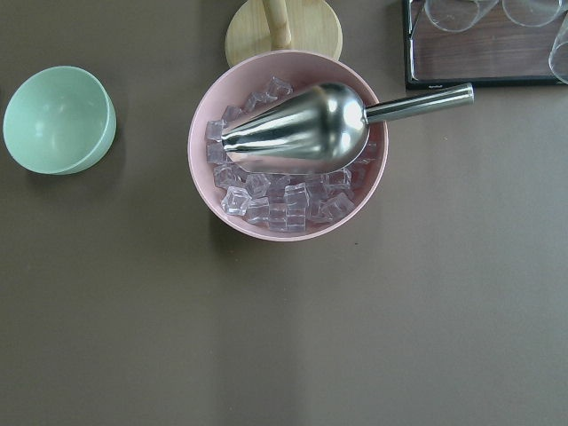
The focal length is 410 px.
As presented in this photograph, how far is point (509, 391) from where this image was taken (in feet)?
1.400

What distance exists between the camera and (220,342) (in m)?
0.469

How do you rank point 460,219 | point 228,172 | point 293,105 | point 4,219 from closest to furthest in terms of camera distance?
1. point 293,105
2. point 228,172
3. point 460,219
4. point 4,219

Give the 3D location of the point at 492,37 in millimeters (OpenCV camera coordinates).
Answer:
(247, -208, 489)

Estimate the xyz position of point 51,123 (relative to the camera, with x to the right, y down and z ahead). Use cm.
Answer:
(-30.0, -11.3, 52.6)

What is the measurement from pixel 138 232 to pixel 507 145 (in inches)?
17.66

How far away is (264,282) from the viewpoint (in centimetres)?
47.6

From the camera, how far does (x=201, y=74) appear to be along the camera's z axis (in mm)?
533

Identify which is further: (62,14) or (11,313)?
(62,14)

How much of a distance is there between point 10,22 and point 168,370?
532mm

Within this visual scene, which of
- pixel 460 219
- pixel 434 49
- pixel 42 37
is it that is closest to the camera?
pixel 460 219

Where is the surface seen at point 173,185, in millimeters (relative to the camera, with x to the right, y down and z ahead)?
(-138, -32, 509)

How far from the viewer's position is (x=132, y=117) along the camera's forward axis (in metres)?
0.532

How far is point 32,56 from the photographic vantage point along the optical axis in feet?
1.858

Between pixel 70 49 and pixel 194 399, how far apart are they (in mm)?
485

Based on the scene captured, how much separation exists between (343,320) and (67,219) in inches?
14.25

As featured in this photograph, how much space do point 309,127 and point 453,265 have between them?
227mm

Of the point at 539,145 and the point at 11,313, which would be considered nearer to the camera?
the point at 539,145

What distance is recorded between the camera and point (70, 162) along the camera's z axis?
0.519m

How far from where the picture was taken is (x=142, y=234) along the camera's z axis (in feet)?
1.647

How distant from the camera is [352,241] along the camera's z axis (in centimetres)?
47.3

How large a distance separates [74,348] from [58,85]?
1.057 ft
